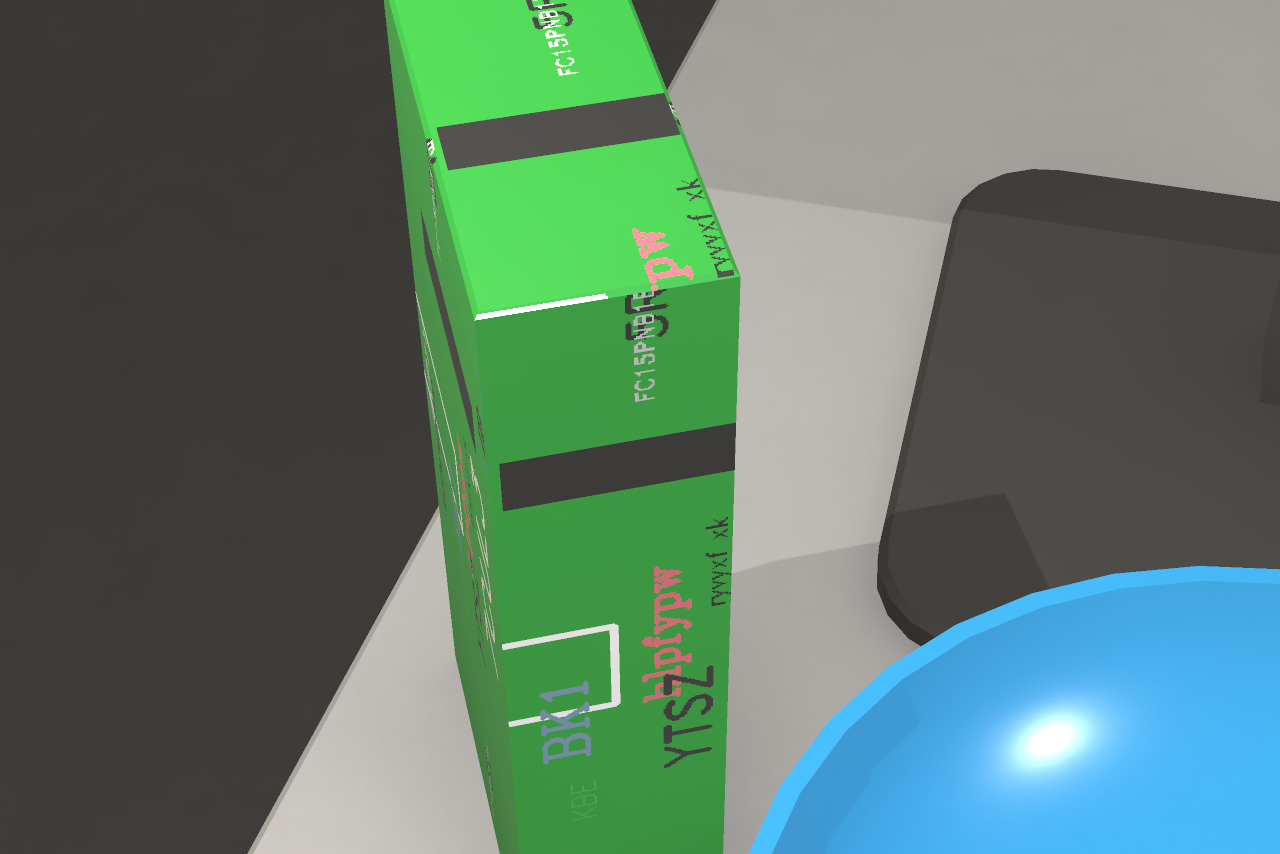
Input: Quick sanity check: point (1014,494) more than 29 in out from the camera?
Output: No
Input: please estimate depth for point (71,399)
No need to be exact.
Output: 65 in
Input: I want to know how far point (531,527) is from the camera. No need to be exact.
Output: 14 in
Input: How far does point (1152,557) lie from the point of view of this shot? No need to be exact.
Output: 20 in
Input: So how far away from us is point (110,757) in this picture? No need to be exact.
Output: 56 in
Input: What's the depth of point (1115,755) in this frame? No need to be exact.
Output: 14 in
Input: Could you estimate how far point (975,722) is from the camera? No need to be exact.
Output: 13 in
